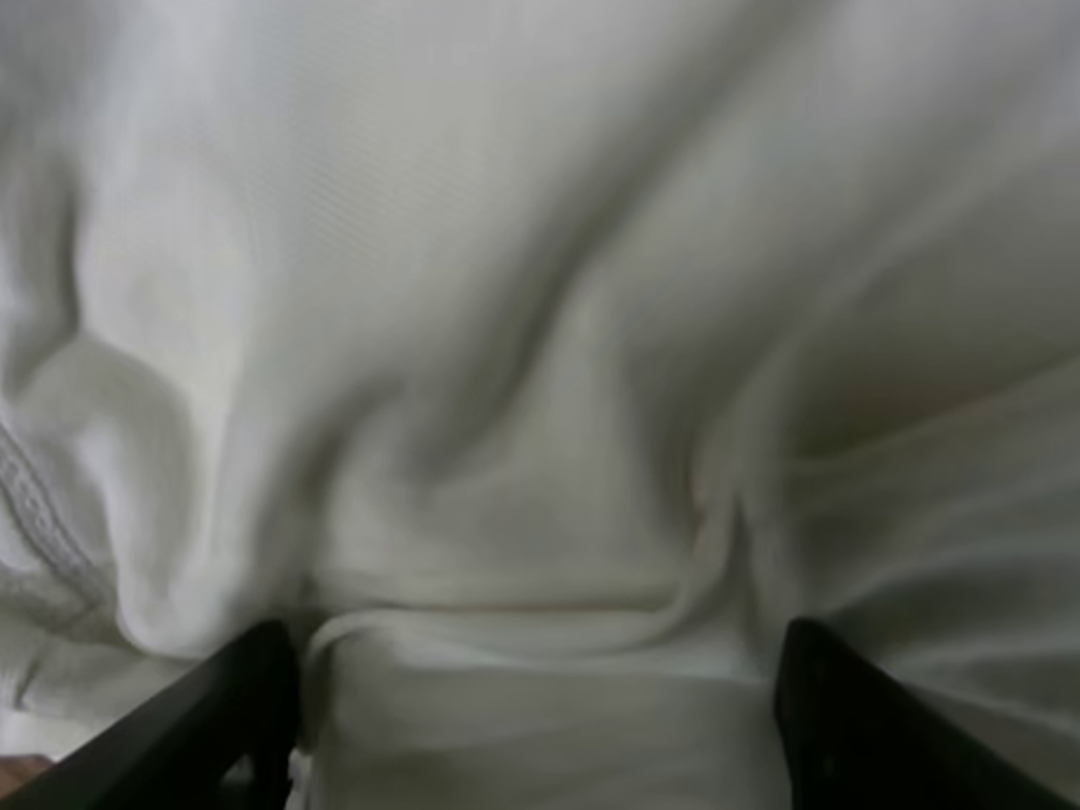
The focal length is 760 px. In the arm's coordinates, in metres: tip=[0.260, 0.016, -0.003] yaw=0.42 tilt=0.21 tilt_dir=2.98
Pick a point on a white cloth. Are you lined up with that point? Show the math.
White cloth: at (540, 321)
Going straight down, the gripper lands at: (548, 622)
Gap right in the image ≈ -0.001 m
Gap up in the image ≈ 0.041 m
Image right, in the arm's axes = (cos(yaw), sin(yaw)) = (cos(0.42), sin(0.42)) = (0.913, 0.408)
Image up, in the arm's axes = (-sin(yaw), cos(yaw)) = (-0.408, 0.913)
Move = gap right * image right + gap up * image up = -0.001 * (0.913, 0.408) + 0.041 * (-0.408, 0.913) = (-0.018, 0.037) m
Goal = tip + move = (0.260, 0.016) + (-0.018, 0.037) = (0.242, 0.053) m
Distance to move = sqrt((-0.018)^2 + 0.037^2) = 0.041 m
Lined up (within 0.02 m)? 0.041 >= 0.02, so no
